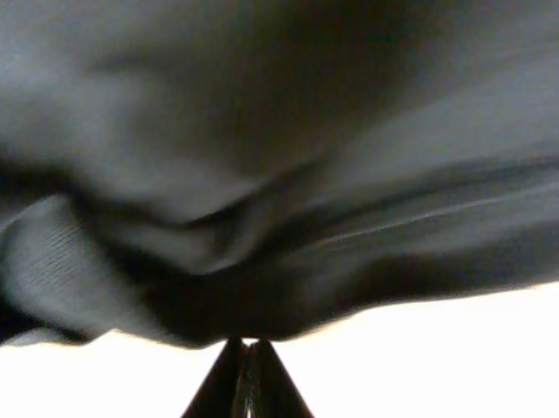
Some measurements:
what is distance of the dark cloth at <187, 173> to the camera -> Roughly 10.4 centimetres.
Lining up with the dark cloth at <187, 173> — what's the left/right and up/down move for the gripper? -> 1.6 centimetres left, 3.8 centimetres up.
